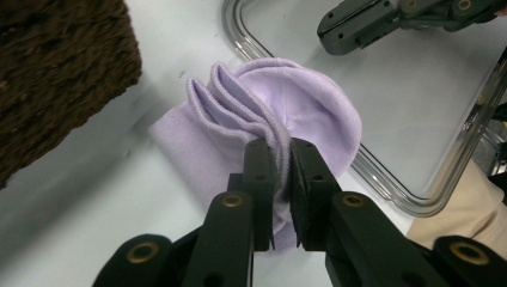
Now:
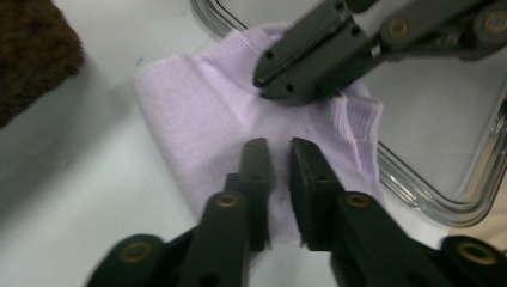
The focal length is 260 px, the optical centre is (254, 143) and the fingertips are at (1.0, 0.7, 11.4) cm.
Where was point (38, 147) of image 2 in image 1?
[107, 141]
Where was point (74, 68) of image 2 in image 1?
[135, 79]
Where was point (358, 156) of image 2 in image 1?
[346, 156]
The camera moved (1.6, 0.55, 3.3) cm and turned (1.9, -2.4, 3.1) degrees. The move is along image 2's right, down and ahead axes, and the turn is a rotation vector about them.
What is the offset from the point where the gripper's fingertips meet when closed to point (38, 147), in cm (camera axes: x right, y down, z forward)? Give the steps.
Match in image 1: (107, 141)
Lens distortion: small
Without the rotation = (107, 141) rotated by (-1.9, 2.4, -3.1) degrees = (121, 157)
Parallax in x = 121 - 38 = 83 px
Pixels from centre = 121 - 254 = -133 px
Depth = (focal length * move right - pixels from centre * move ahead) / parallax = (260 * 1.6 - (-133) * 3.3) / 83 = (416 - (-438.9)) / 83 = 854.9 / 83 = 10.3 cm
Right of the camera = (x - centre x) * depth / focal length = (38 - 254) * 10.3 / 260 = -8.6 cm
Down from the camera = (y - centre y) * depth / focal length = (147 - 143) * 10.3 / 260 = 0.2 cm
From the fingertips = (right, down, depth) - fingertips = (-8.6, 0.2, 10.3) - (1.0, 0.7, 11.4) = (-9.6, -0.5, -1.1) cm
Between the fingers? no
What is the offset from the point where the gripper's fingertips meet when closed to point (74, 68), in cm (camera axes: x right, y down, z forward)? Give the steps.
Match in image 1: (135, 79)
Lens distortion: small
Without the rotation = (135, 79) rotated by (-1.9, 2.4, -3.1) degrees = (146, 95)
Parallax in x = 146 - 74 = 72 px
Pixels from centre = 146 - 254 = -108 px
Depth = (focal length * move right - pixels from centre * move ahead) / parallax = (260 * 1.6 - (-108) * 3.3) / 72 = (416 - (-356.4)) / 72 = 772.4 / 72 = 10.7 cm
Right of the camera = (x - centre x) * depth / focal length = (74 - 254) * 10.7 / 260 = -7.4 cm
Down from the camera = (y - centre y) * depth / focal length = (68 - 143) * 10.7 / 260 = -3.1 cm
From the fingertips = (right, down, depth) - fingertips = (-7.4, -3.1, 10.7) - (1.0, 0.7, 11.4) = (-8.4, -3.8, -0.7) cm
Between the fingers? no
